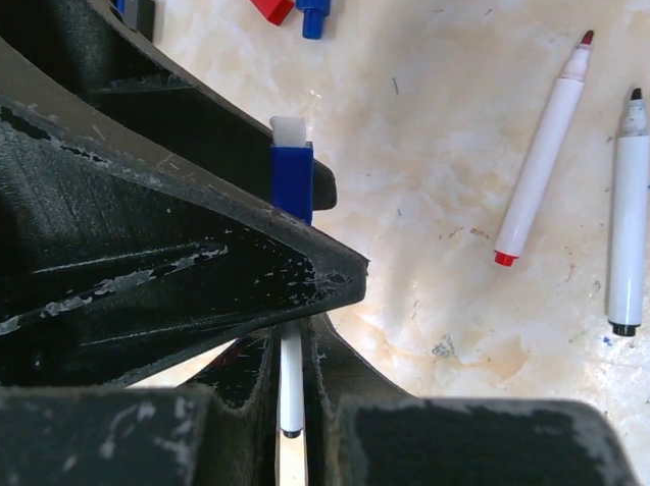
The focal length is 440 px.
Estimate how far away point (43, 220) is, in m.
0.08
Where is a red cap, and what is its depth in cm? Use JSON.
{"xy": [503, 259], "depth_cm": 17.4}
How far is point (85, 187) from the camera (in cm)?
7.8
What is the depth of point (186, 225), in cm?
8.7
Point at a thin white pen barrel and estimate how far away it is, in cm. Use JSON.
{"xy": [633, 145], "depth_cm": 14.9}
